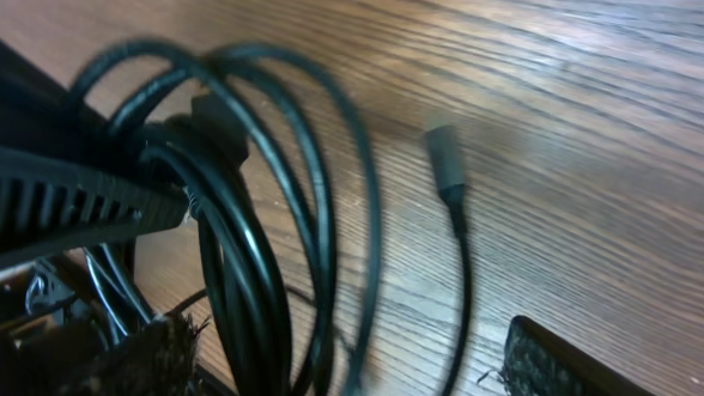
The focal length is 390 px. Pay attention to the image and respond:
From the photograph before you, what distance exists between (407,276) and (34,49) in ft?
1.520

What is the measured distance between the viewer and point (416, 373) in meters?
0.266

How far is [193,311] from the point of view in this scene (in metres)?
0.376

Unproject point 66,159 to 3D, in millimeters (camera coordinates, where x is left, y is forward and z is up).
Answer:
(75, 101, 10)

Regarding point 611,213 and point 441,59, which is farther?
point 441,59

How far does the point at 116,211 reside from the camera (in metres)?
0.127

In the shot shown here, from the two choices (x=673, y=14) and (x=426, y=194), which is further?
(x=426, y=194)

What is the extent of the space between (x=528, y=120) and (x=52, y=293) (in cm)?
50.2

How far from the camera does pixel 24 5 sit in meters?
0.405

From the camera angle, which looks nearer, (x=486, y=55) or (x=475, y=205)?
(x=486, y=55)

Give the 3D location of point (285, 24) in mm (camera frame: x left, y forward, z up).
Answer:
(44, 254, 115)

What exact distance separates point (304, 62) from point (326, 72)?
1.8 cm

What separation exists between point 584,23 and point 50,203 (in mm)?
219

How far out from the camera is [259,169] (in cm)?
29.4

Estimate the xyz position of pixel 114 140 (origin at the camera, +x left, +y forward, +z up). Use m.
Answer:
(0.076, 0.124, 0.018)

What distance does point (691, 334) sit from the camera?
0.600ft

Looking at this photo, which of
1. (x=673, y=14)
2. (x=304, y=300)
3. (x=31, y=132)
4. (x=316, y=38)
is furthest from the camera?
(x=304, y=300)

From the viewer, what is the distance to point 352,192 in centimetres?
25.8

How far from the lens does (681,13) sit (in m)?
0.159

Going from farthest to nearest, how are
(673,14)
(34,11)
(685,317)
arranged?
(34,11), (685,317), (673,14)

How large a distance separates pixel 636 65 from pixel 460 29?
0.082 metres

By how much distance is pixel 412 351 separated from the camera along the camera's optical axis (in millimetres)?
263

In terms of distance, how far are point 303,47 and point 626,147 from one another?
19.1cm
